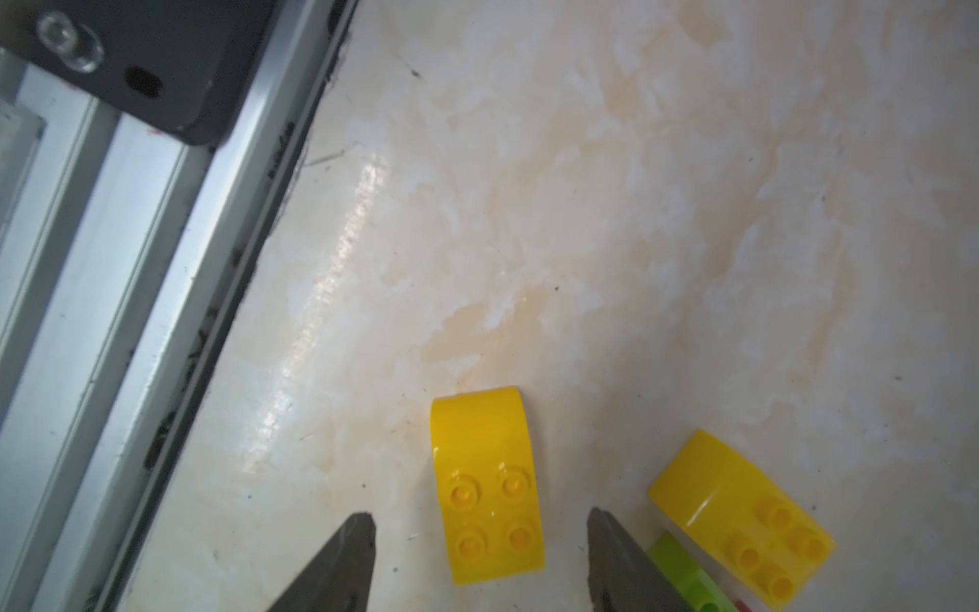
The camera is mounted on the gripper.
Operator: To drag a cursor across this photo from the lime brick located at <684, 572> to the yellow lego brick located at <487, 487>, which way would you move the mouse, right or left?
Robot: Left
Operator: After spinning the image a full circle, would the lime brick located at <684, 572> lie right or left of centre?
Robot: Right
